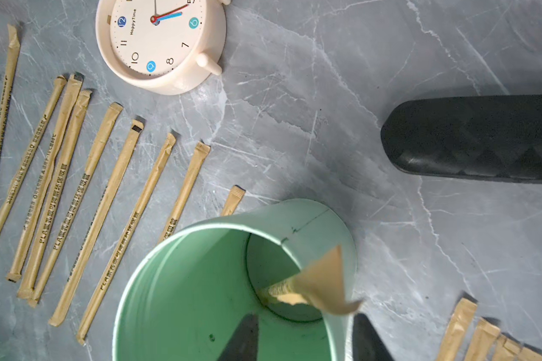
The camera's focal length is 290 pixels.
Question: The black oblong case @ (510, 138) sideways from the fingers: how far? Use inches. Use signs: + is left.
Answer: -5.9

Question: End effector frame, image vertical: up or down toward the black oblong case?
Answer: up

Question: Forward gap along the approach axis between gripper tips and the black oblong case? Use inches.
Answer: 5.1

